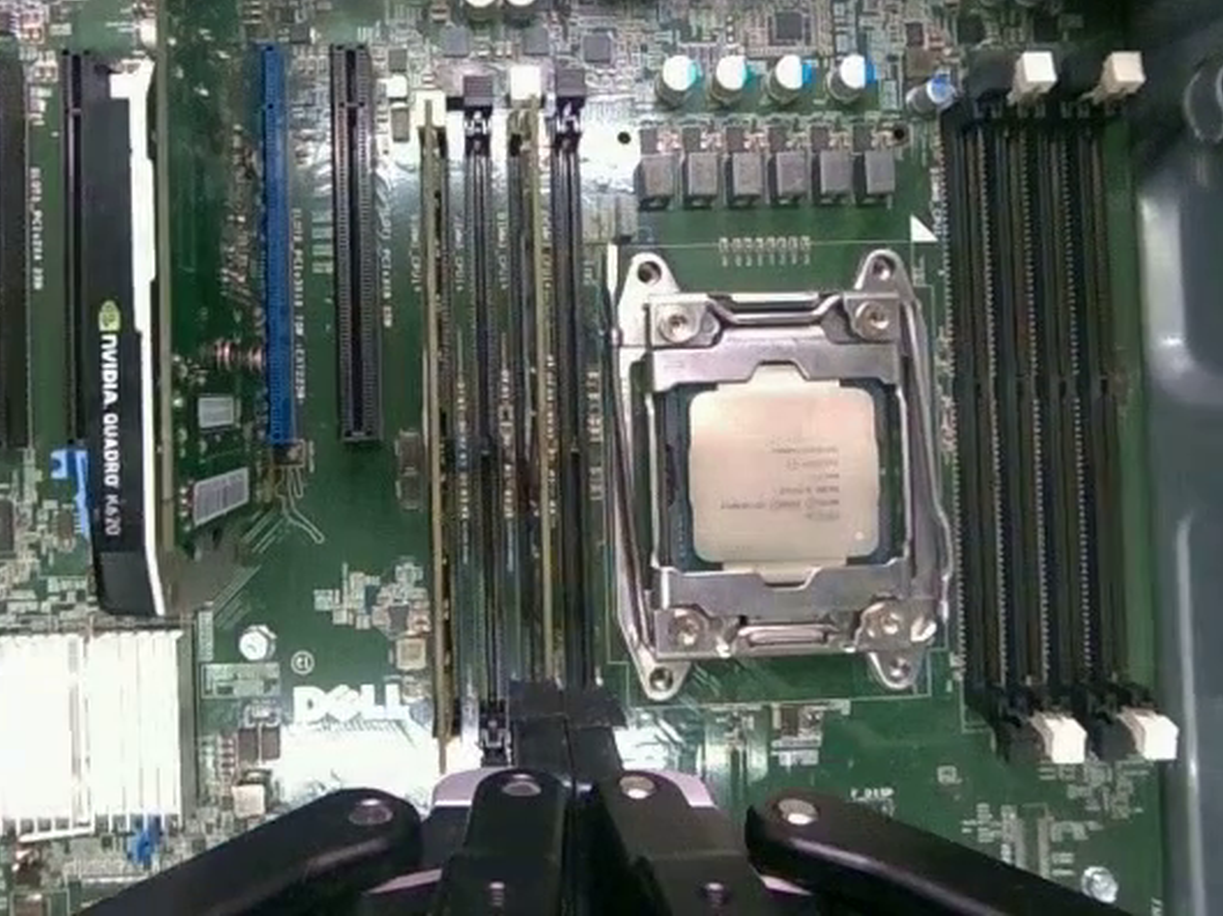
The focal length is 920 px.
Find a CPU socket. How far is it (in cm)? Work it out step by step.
Location: (780, 477)
Opposite edges: (771, 295), (785, 654)
Size in pixels = √((785 - 771)² + (654 - 295)²) = 359 px
True size ≈ 8.2 cm
Depth = focal length × true size / size in pixels = 920 × 8.2 / 359 = 21.0 cm
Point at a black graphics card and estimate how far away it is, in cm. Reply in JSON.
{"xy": [114, 364], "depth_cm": 14.3}
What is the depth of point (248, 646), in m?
0.208
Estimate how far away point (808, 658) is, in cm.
21.3
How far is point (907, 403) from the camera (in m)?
0.215
